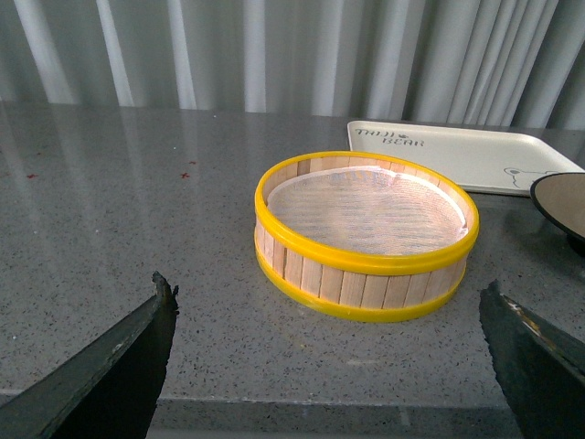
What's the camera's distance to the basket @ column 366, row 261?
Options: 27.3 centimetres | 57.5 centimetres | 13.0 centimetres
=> 27.3 centimetres
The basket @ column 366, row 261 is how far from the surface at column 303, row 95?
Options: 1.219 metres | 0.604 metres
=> 0.604 metres
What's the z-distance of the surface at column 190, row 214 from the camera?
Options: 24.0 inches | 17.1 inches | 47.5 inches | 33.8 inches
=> 17.1 inches
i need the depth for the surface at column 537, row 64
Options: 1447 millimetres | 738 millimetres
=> 738 millimetres
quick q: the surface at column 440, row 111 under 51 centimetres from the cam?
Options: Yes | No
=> No
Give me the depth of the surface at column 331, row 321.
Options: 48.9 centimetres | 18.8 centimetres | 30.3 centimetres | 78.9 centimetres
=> 30.3 centimetres
